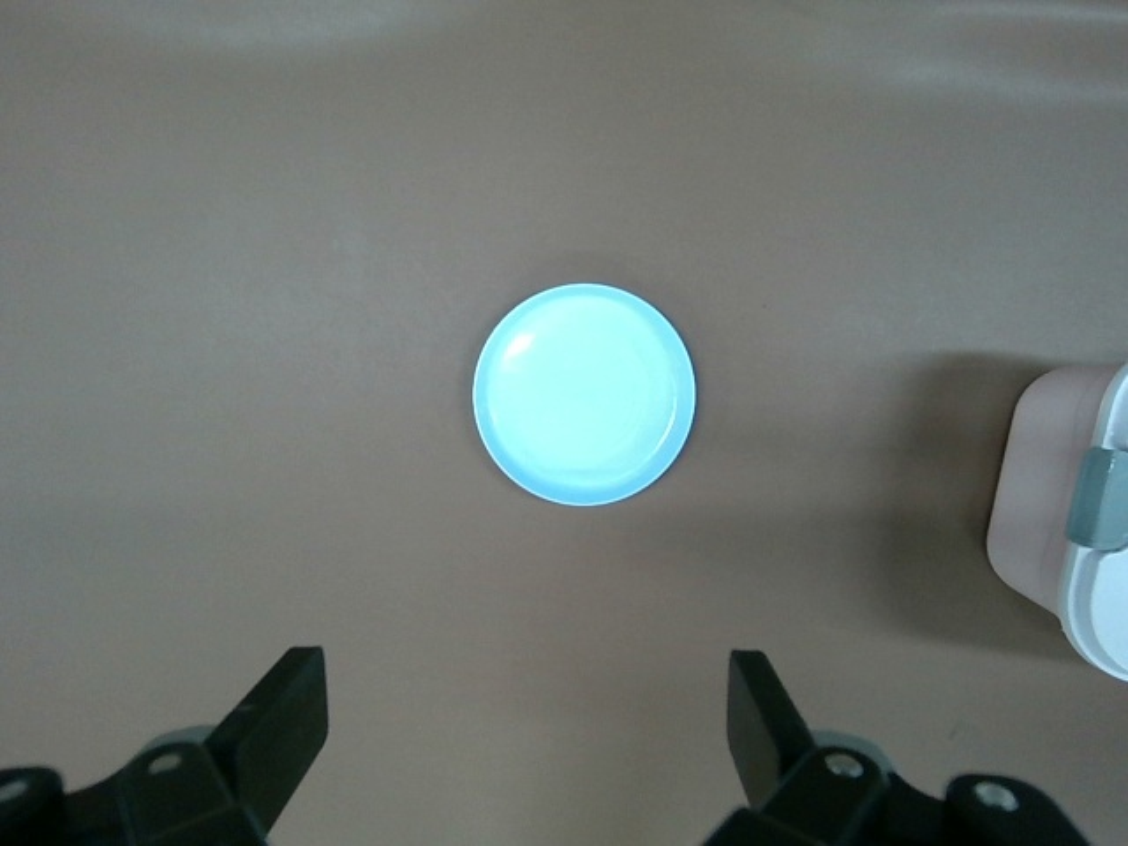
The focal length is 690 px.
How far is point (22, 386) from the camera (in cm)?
59.6
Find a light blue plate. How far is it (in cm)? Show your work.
Pixel: (586, 393)
Endpoints: (473, 394), (695, 394)
Apparent size = 695 − 473 = 222 px
Actual size ≈ 18.7 cm
Depth = focal length × actual size ÷ apparent size = 690 × 18.7 ÷ 222 = 58.1 cm
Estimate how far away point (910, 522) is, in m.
0.597
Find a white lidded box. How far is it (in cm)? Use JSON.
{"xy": [1076, 529], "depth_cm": 44.4}
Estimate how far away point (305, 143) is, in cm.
57.5
